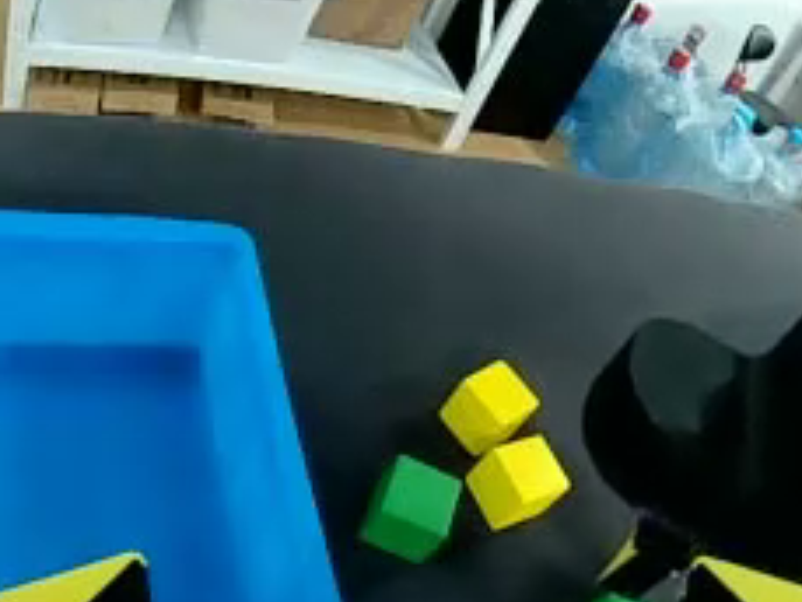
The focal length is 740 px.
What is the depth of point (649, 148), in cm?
186.3
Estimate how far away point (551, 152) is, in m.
2.069
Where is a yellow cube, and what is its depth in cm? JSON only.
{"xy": [495, 404], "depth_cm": 34.4}
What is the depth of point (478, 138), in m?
1.982
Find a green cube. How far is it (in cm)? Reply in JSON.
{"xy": [418, 502], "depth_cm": 29.2}
